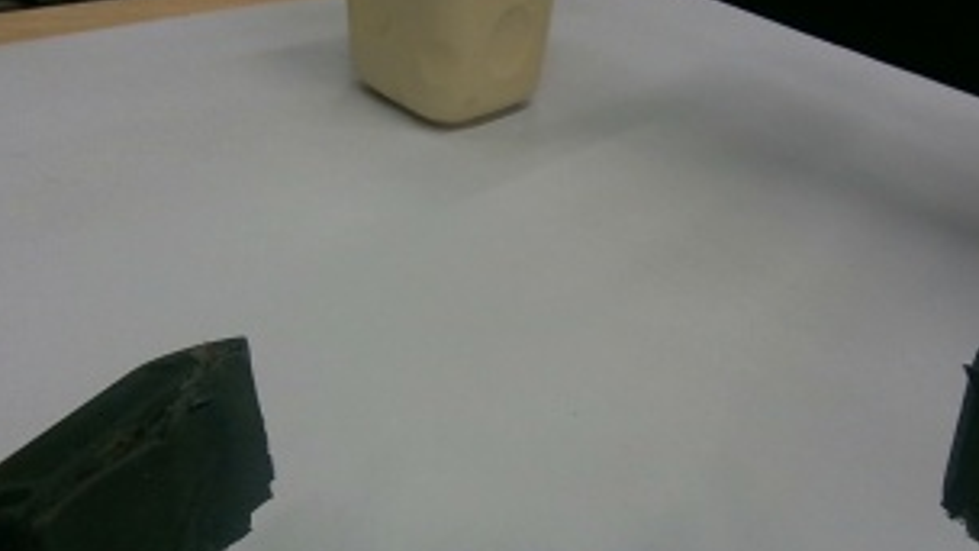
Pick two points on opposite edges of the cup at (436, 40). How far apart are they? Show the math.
Physical span ≈ 9.8 cm
Edge pixels: (349, 40), (545, 40)
Apparent span = 545 - 349 = 196 px
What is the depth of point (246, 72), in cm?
36.5
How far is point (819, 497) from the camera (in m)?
0.21
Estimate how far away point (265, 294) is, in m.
0.24
